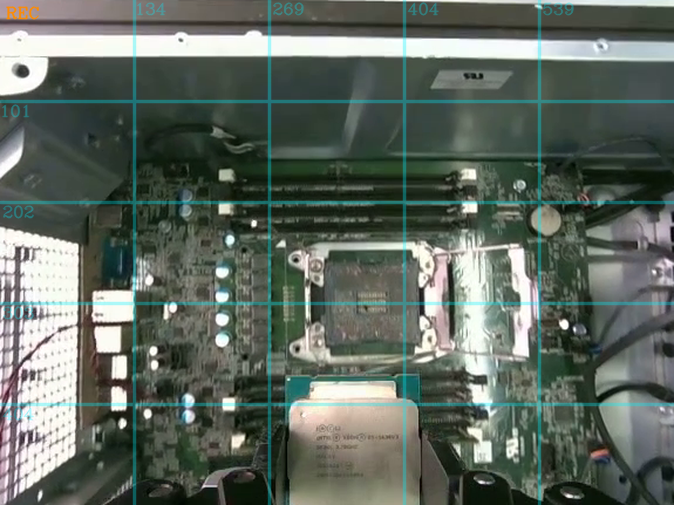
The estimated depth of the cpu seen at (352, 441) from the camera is 0.15 m.
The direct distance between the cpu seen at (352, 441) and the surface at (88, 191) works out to 0.17 m.
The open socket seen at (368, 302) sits 0.29 m from the camera.
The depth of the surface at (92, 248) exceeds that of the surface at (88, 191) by 0.04 m.
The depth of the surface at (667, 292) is 0.32 m.
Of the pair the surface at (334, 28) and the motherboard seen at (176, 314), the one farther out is the motherboard seen at (176, 314).
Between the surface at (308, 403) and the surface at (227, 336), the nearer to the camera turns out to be the surface at (308, 403).
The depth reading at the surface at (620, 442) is 0.31 m.
